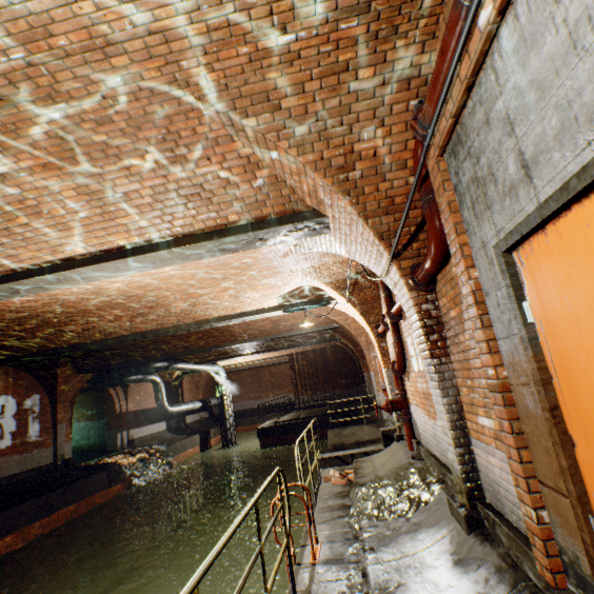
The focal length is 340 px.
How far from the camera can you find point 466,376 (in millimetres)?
3458

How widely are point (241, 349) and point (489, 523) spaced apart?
16310 mm

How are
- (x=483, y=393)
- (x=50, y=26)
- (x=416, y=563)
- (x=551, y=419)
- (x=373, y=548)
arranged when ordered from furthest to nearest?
1. (x=373, y=548)
2. (x=416, y=563)
3. (x=483, y=393)
4. (x=50, y=26)
5. (x=551, y=419)

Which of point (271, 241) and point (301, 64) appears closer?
point (301, 64)

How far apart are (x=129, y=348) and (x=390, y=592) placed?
13011mm

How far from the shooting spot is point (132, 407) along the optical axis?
20.1 m

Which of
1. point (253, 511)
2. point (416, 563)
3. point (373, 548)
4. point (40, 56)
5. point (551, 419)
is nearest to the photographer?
point (551, 419)

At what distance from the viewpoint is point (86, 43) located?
2.47 m

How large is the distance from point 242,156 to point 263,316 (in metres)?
6.53

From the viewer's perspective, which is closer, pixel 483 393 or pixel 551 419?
pixel 551 419

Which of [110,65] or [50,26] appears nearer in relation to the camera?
[50,26]

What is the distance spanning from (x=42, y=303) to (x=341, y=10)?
7770 millimetres

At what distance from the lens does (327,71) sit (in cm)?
291

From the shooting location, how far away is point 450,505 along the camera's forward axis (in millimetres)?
3906

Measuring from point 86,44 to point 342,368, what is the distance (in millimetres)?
22380

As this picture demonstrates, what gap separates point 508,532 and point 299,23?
445cm

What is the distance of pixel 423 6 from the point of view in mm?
2557

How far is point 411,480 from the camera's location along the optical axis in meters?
5.38

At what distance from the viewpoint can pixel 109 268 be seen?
4.96m

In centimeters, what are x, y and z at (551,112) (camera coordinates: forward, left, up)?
(155, -117, 85)

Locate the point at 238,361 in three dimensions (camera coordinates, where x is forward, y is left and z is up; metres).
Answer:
(24.31, 4.20, -4.73)

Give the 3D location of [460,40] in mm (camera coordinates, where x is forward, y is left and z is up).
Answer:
(1979, -948, 1476)

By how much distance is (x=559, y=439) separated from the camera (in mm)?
1854
